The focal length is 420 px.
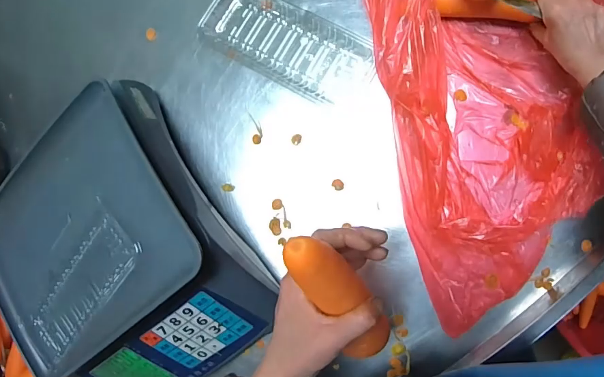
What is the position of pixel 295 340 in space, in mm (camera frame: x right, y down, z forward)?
(-7, 110, 289)

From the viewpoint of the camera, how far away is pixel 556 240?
0.42 m

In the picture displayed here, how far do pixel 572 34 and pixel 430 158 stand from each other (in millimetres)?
203

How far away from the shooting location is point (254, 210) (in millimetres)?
510

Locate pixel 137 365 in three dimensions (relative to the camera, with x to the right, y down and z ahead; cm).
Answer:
(-21.1, 22.4, 46.4)

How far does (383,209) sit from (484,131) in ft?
0.49

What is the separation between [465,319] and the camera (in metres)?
0.44

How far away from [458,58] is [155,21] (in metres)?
0.42

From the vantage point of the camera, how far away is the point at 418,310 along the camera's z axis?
0.47m

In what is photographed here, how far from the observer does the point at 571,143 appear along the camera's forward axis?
1.320 feet

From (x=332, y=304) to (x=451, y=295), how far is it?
0.23 metres

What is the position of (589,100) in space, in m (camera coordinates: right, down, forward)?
(0.261, -0.076, 0.310)

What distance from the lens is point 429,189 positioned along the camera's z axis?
0.43 meters

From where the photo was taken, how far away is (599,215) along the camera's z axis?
0.41 m

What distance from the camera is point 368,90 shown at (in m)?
0.48

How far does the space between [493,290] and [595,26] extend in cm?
31.5

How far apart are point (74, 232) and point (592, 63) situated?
0.59 metres

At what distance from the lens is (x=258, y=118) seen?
511 millimetres
